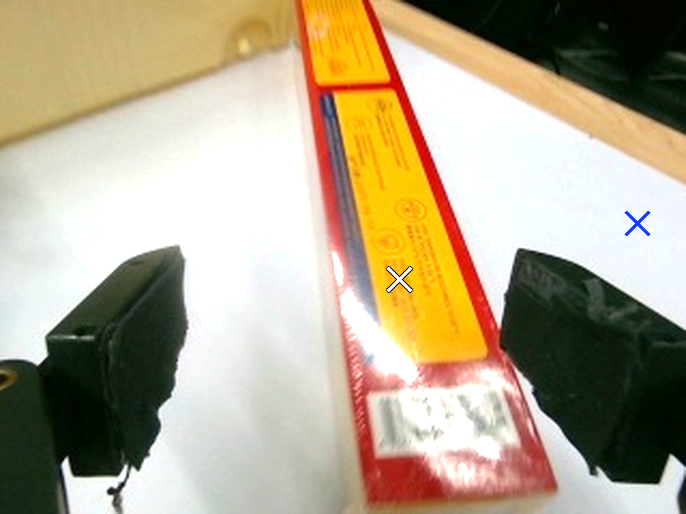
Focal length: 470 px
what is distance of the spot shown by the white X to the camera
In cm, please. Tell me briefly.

I'd say 16.8cm.

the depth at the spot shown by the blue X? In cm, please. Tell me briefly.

Roughly 28.7cm from the viewpoint.

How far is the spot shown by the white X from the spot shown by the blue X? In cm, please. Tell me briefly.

My estimate is 19.3cm.

